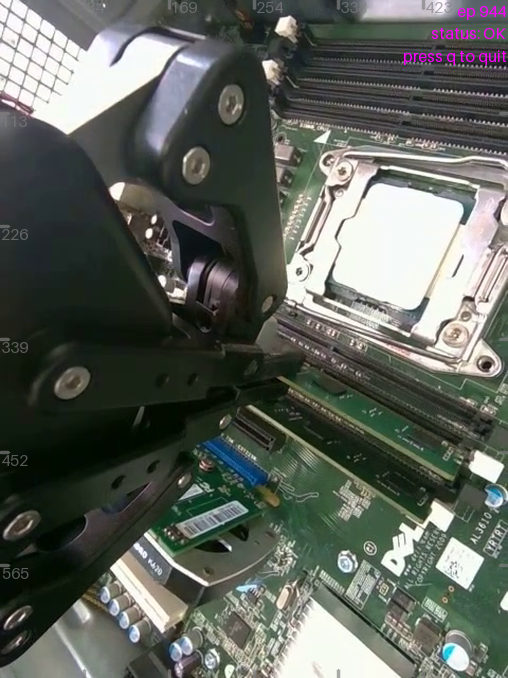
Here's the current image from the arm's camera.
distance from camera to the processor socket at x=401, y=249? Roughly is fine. Somewhere near 160 mm.
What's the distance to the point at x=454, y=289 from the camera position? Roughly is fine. It's about 149 mm away.
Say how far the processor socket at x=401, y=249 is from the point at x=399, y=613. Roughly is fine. Estimated: 135 mm.
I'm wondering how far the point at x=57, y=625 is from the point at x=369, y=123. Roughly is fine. Estimated: 288 mm.
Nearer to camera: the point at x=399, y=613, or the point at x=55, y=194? The nearer one is the point at x=55, y=194.
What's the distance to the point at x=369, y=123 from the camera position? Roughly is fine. 177 mm.
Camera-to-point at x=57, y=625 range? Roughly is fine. 217 mm from the camera.
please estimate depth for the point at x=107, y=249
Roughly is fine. Its depth is about 69 mm.
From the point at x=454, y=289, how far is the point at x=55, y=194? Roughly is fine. Estimated: 135 mm.
